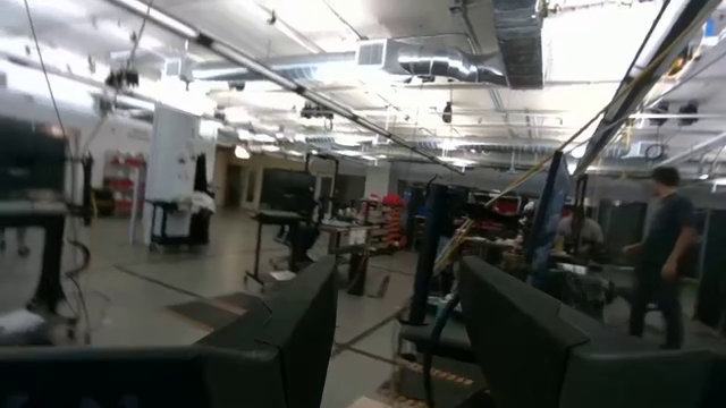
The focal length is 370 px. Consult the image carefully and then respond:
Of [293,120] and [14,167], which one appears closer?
[14,167]

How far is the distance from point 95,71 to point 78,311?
3328 millimetres

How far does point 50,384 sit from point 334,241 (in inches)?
184.23

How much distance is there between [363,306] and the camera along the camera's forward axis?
4085mm

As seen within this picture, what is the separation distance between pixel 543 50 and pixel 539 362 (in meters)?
3.765

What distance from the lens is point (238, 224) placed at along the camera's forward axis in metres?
5.824

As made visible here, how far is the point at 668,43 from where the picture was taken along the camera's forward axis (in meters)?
1.862

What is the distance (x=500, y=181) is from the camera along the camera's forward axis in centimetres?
568.5

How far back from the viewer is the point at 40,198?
2.562m

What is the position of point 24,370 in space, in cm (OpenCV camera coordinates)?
(-3.3, 1.6, 3.5)

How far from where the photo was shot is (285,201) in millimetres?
4437

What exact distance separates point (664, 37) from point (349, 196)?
424.7 centimetres

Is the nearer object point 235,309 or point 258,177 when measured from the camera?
point 235,309

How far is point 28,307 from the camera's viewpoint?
2824 mm

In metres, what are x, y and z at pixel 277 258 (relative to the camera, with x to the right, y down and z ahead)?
(-1.265, 0.733, 5.230)

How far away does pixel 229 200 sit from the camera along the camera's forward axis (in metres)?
5.803

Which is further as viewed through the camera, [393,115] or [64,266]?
[393,115]

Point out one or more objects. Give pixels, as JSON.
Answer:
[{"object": "person", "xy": [665, 266]}]
